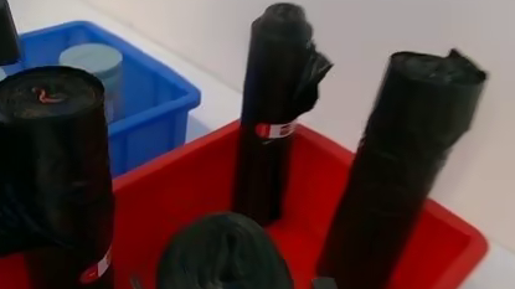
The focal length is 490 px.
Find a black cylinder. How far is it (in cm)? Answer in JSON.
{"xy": [427, 102], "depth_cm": 23.2}
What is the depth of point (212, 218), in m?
0.14
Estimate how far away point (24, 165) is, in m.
0.19
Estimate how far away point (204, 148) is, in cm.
33.2
